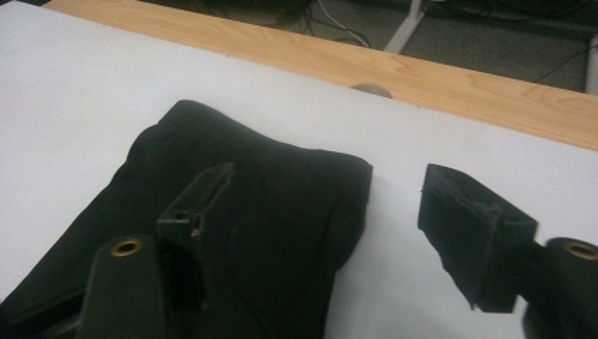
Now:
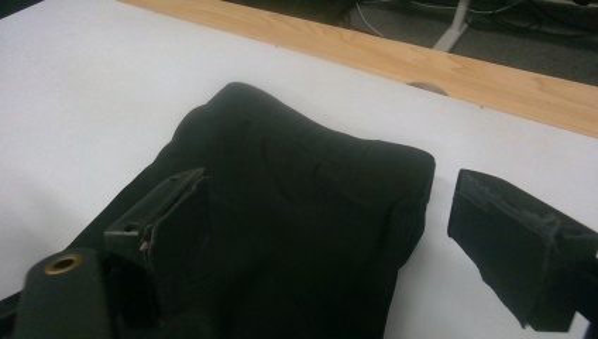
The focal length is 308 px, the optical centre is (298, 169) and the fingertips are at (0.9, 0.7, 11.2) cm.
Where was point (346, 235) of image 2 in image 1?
[291, 242]
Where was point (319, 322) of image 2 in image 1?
[270, 323]
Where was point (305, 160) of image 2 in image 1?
[253, 173]
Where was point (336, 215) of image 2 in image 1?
[282, 223]
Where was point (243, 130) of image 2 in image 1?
[194, 148]
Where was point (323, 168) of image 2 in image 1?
[269, 180]
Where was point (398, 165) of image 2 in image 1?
[337, 173]
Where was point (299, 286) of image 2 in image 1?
[251, 292]
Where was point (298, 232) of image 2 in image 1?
[249, 242]
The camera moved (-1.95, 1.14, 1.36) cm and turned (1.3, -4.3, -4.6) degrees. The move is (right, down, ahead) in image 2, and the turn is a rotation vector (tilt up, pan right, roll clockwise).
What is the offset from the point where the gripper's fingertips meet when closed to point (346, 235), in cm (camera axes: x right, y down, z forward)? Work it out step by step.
Same point in image 1: (291, 242)
Lens distortion: small
Corrected for the turn = (291, 242) rotated by (-1.3, 4.3, 4.6) degrees = (308, 250)
Parallax in x = 308 - 346 = -38 px
Pixels from centre = 308 - 298 = 10 px
Depth = (focal length * move right - pixels from centre * move ahead) / parallax = (308 * (-1.95) - 10 * 1.36) / (-38) = (-600.6 - 13.6) / (-38) = -614.2 / (-38) = 16.2 cm
Right of the camera = (x - centre x) * depth / focal length = (346 - 298) * 16.2 / 308 = 2.5 cm
Down from the camera = (y - centre y) * depth / focal length = (235 - 169) * 16.2 / 308 = 3.5 cm
From the fingertips = (right, down, depth) - fingertips = (2.5, 3.5, 16.2) - (0.9, 0.7, 11.2) = (1.6, 2.8, 5.0) cm
Between the fingers? no
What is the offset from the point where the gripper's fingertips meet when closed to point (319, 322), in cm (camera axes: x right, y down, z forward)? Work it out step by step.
Same point in image 1: (270, 323)
Lens distortion: small
Corrected for the turn = (270, 323) rotated by (-1.3, 4.3, 4.6) degrees = (280, 329)
Parallax in x = 280 - 319 = -39 px
Pixels from centre = 280 - 298 = -18 px
Depth = (focal length * move right - pixels from centre * move ahead) / parallax = (308 * (-1.95) - (-18) * 1.36) / (-39) = (-600.6 - (-24.48)) / (-39) = -576.12 / (-39) = 14.8 cm
Right of the camera = (x - centre x) * depth / focal length = (319 - 298) * 14.8 / 308 = 1.0 cm
Down from the camera = (y - centre y) * depth / focal length = (322 - 169) * 14.8 / 308 = 7.4 cm
From the fingertips = (right, down, depth) - fingertips = (1.0, 7.4, 14.8) - (0.9, 0.7, 11.2) = (0.1, 6.7, 3.6) cm
Between the fingers? no
